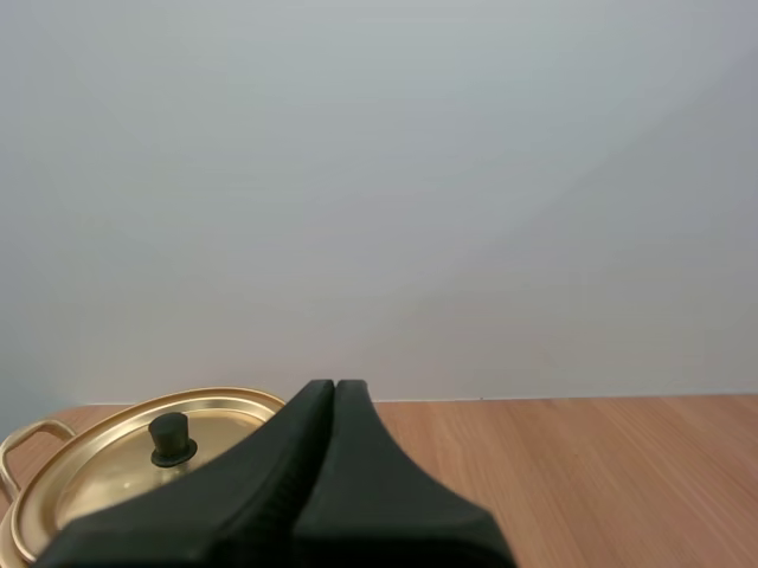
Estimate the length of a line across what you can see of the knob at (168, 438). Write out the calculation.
True span ≈ 3.3 cm
Opposite edges: (161, 416), (178, 465)
Span in the image = √((178 − 161)² + (465 − 416)²) = 52 px
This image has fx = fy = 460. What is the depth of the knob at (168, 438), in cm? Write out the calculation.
Depth = focal length × true span ÷ span in the image = 460 × 3.3 ÷ 52 = 29.2 cm
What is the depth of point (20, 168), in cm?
42.5
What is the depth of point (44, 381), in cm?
49.7
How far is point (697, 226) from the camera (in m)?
0.474
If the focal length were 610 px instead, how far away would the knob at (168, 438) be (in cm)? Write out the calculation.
Depth = focal length × true span ÷ span in the image = 610 × 3.3 ÷ 52 = 38.7 cm
